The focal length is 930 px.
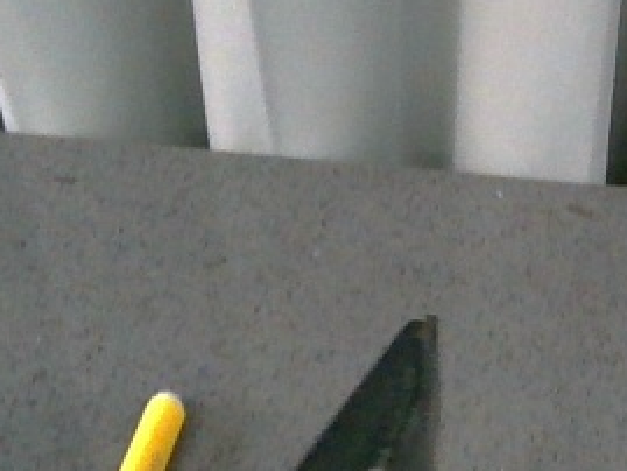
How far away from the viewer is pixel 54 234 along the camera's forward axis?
0.513 meters

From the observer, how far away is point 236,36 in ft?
1.664

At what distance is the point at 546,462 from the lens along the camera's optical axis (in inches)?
14.55

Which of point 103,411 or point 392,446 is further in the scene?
point 103,411

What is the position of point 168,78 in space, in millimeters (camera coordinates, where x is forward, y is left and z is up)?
(590, 88, 98)

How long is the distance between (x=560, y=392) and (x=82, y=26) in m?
0.341

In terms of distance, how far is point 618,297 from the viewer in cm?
44.6

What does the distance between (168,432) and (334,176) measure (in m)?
0.207

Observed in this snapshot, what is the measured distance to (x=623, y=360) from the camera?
411 millimetres

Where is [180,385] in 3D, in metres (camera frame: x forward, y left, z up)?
(0.417, 0.055, -0.063)

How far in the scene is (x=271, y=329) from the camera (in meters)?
0.443

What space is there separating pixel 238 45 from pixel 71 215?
0.128m

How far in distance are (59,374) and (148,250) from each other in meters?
0.088

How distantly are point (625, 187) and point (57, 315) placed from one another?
311 millimetres

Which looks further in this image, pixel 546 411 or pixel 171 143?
pixel 171 143

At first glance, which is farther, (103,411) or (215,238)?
(215,238)

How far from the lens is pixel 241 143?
0.559 meters

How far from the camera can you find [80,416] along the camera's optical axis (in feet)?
1.342

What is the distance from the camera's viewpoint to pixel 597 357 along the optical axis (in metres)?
0.413

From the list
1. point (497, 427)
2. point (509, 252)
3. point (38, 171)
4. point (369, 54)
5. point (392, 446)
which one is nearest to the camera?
point (392, 446)

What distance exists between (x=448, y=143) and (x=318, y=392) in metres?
0.200

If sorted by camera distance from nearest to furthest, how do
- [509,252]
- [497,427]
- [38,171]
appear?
1. [497,427]
2. [509,252]
3. [38,171]

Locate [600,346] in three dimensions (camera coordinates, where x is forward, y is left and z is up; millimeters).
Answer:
(419, -132, -51)
